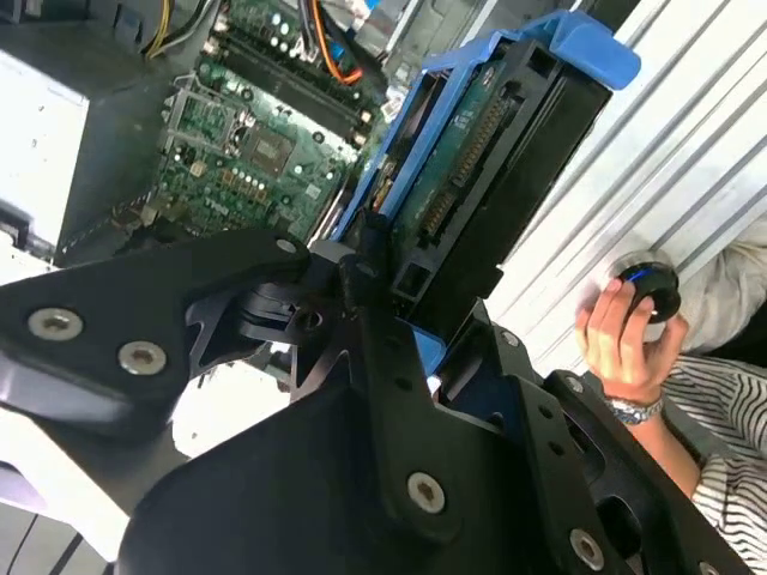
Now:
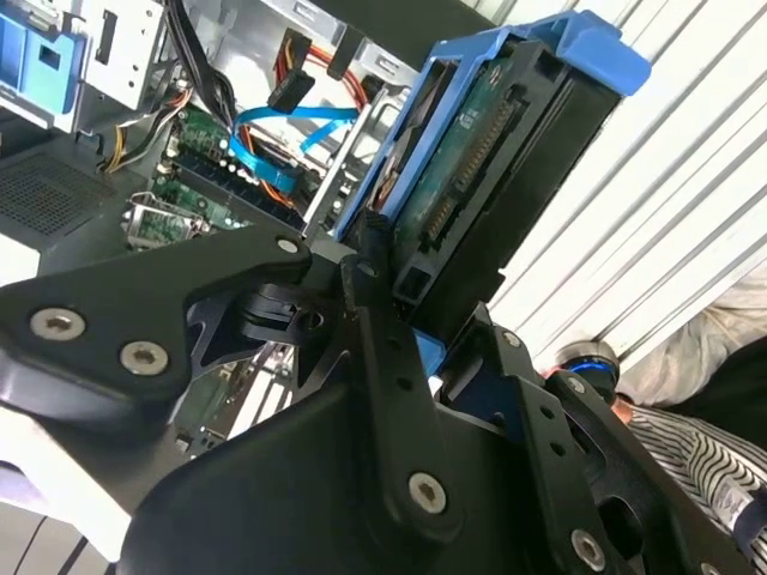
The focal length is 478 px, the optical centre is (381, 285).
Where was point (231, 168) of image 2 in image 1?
[283, 47]
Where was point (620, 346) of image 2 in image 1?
[678, 255]
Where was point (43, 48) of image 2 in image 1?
out of view
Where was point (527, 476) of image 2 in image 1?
on the gripper
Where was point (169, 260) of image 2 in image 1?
on the gripper
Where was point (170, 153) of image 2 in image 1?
[220, 27]
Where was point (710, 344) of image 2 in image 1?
[749, 284]
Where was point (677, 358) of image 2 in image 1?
[717, 298]
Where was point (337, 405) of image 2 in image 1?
on the gripper
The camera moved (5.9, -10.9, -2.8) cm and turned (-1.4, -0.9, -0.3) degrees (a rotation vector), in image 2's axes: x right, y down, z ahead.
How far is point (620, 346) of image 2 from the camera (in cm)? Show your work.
Match in image 1: (678, 255)
Lens distortion: small
With the camera's turn undone = (678, 255) rotated by (1.4, 0.9, 0.3) degrees = (689, 244)
Shift in y = 244 - 346 = -102 px
Pixels from centre = 244 - 285 = -41 px
Depth = (focal length * move down - pixels from centre * move ahead) / shift = (478 * (-10.9) - (-41) * (-2.8)) / (-102) = (-5210.2 - 114.8) / (-102) = -5325 / (-102) = 52.2 cm
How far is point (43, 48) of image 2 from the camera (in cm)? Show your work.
Match in image 1: out of view, so can't triangulate
Depth ~ 25.4 cm
